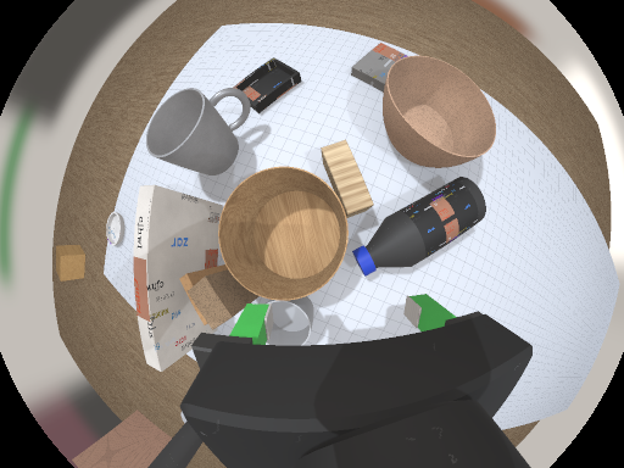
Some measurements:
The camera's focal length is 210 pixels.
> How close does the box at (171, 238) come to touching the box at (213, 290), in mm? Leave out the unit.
36
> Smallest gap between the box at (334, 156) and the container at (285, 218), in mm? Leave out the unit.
6
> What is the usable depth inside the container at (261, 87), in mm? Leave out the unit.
16
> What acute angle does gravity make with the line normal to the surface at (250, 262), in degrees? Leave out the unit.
88
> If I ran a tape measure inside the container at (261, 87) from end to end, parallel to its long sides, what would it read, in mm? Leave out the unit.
73
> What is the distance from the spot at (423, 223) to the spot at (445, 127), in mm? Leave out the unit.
175
